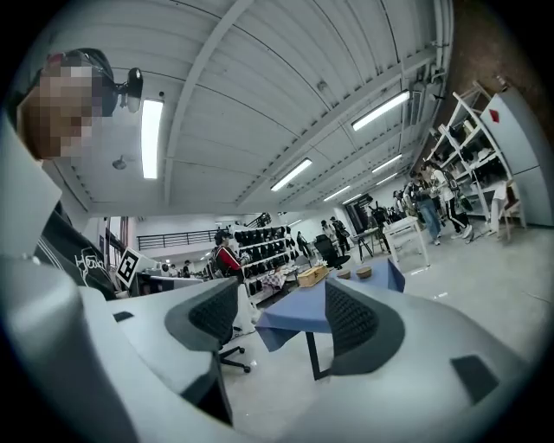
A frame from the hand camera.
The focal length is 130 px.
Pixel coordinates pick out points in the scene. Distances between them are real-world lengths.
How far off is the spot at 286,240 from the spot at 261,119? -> 11 ft
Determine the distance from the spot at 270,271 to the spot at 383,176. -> 18 ft
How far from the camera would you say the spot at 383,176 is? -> 14 ft
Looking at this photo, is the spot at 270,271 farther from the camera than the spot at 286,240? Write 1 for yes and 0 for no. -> 0
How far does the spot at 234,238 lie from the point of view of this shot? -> 9 ft
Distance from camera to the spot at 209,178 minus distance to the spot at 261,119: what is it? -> 3 ft
